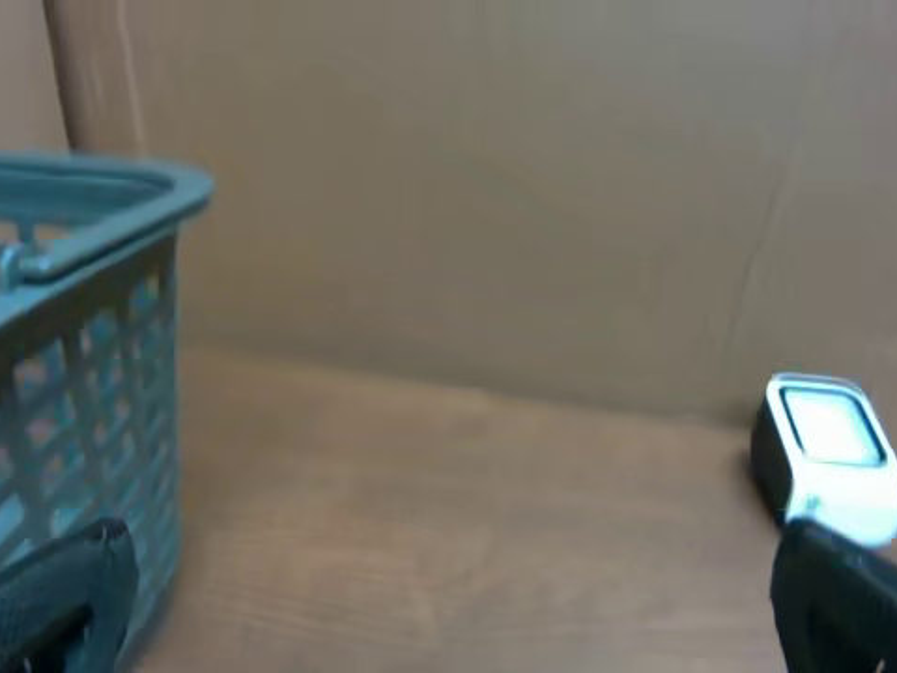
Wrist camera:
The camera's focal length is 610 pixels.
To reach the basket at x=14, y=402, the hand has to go left.
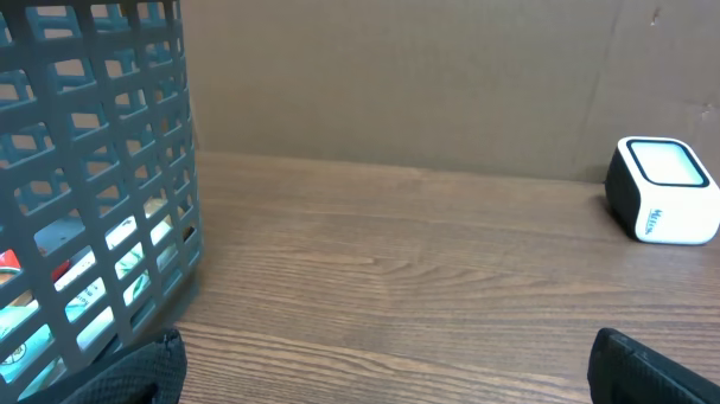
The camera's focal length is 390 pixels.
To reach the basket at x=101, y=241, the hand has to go left.
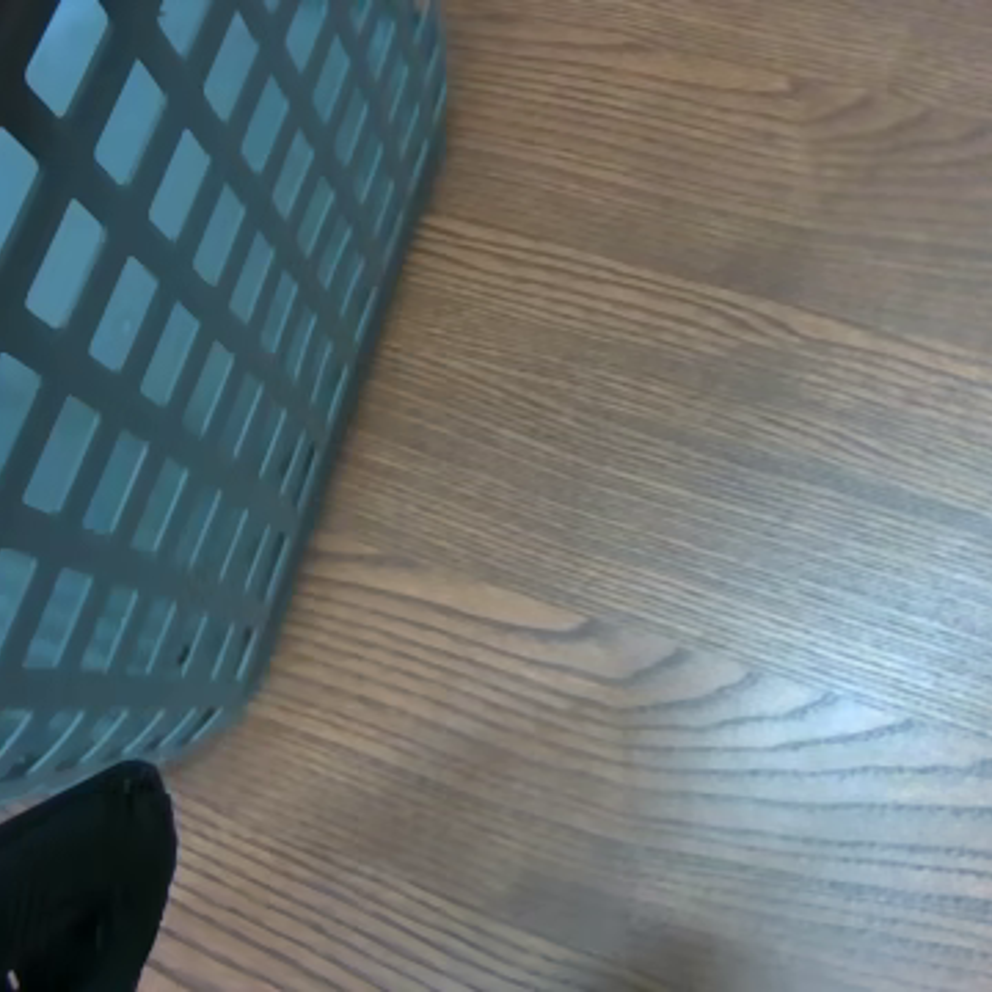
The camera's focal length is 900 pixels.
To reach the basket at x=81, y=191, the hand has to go left.
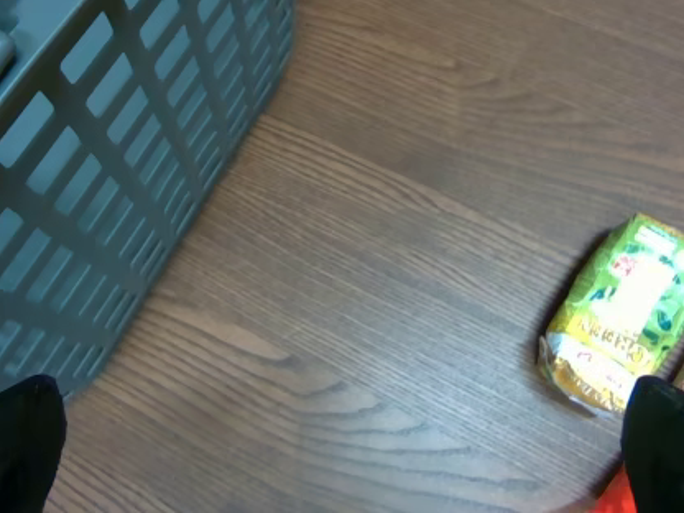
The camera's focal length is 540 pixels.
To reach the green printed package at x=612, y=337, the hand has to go right.
